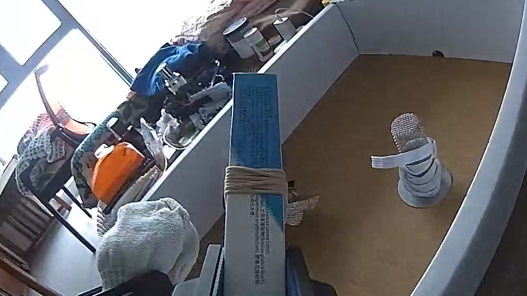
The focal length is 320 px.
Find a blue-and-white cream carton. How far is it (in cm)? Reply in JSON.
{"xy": [255, 201], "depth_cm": 12.2}
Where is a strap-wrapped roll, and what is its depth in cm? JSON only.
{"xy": [420, 165], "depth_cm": 24.2}
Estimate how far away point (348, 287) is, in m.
0.260
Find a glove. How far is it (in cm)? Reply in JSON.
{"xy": [145, 241], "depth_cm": 17.0}
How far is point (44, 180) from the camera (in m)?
1.537
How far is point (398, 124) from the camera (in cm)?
23.8
